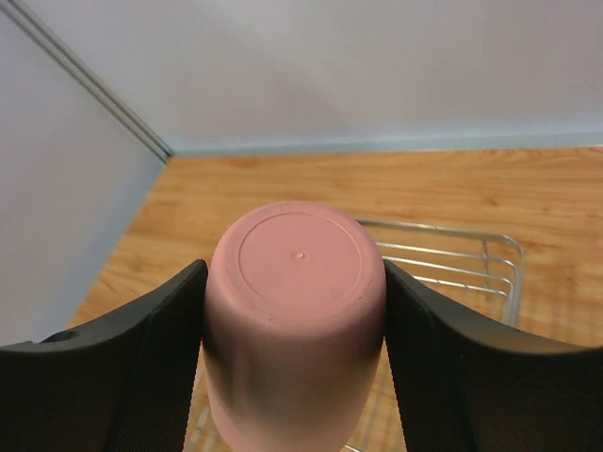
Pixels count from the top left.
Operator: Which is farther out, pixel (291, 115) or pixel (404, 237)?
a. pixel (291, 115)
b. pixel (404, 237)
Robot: a
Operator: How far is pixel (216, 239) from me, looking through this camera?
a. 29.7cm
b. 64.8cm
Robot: b
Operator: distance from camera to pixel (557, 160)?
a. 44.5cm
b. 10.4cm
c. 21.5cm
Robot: a
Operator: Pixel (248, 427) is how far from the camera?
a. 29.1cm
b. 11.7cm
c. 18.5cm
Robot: b
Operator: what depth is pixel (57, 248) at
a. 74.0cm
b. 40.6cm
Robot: a
